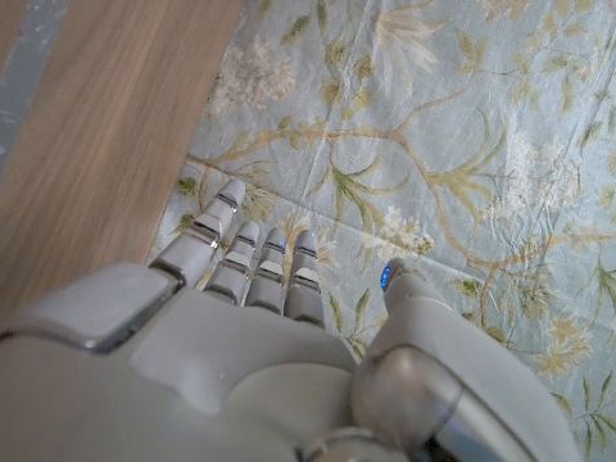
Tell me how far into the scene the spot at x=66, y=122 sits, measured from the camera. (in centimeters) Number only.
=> 17.0
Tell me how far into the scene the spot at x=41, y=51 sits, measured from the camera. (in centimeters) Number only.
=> 14.1
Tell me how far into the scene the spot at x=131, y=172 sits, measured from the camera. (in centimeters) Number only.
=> 26.4
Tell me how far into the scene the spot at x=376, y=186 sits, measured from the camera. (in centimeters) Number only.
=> 41.5
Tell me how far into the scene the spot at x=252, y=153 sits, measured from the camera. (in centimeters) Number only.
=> 39.9
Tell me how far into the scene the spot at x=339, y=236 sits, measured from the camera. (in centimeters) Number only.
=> 41.4
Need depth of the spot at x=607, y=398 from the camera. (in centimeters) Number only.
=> 50.3
